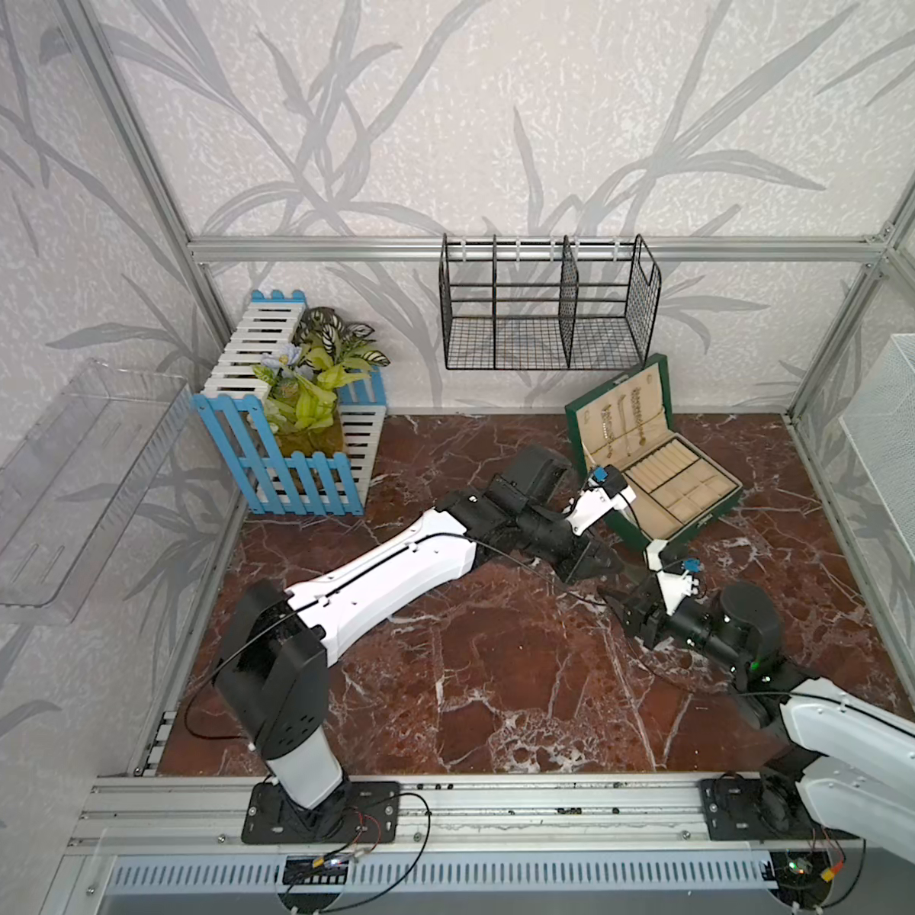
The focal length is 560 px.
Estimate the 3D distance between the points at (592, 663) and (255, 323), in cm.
83.4
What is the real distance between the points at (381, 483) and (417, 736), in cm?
47.8
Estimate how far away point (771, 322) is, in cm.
111.2
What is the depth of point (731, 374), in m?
1.209
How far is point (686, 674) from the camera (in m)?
0.870
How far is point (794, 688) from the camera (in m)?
0.617
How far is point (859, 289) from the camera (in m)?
1.019
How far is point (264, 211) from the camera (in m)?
0.931
